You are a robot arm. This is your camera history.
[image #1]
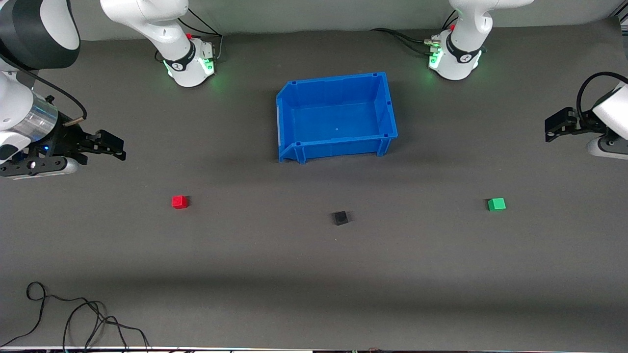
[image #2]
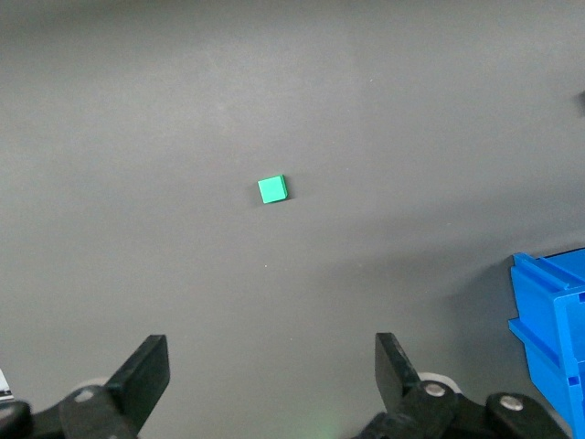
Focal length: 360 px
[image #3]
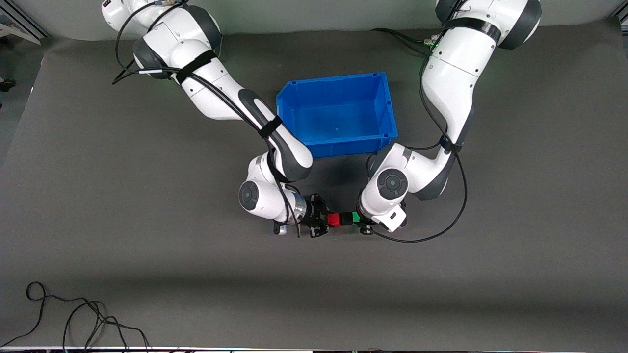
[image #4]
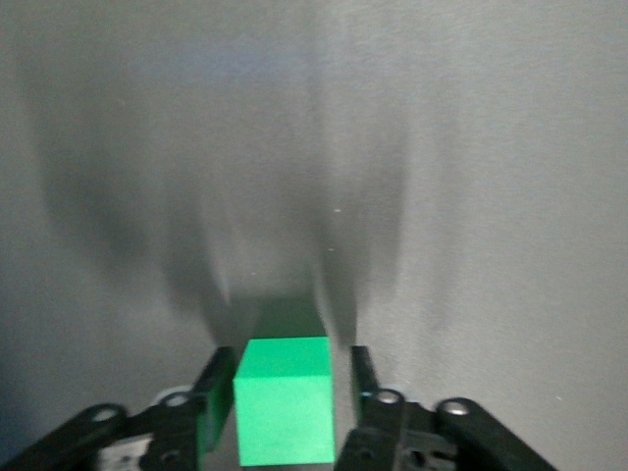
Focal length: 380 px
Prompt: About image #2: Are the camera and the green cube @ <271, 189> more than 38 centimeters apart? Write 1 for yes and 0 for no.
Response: 1

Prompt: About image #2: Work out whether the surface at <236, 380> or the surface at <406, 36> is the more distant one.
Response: The surface at <236, 380>.

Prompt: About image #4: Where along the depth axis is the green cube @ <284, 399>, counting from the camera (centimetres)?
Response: 13.5 centimeters.

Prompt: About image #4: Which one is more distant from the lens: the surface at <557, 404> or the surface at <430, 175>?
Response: The surface at <557, 404>.

